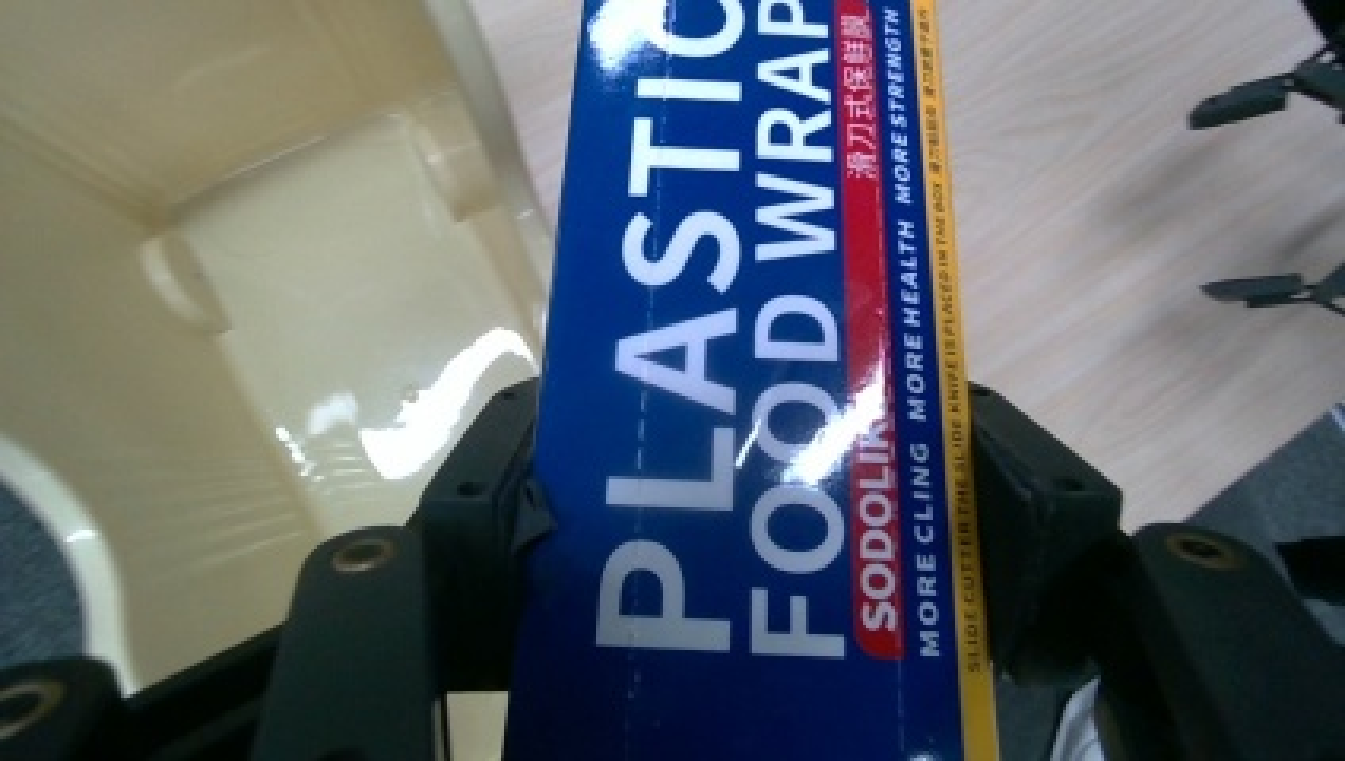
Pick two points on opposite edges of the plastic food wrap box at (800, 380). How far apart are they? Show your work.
Actual size: about 5.3 cm
Edges: (544, 380), (965, 380)
Size in the image = 965 - 544 = 421 px
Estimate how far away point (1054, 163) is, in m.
0.426
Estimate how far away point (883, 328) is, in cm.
8.8
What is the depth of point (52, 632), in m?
0.925
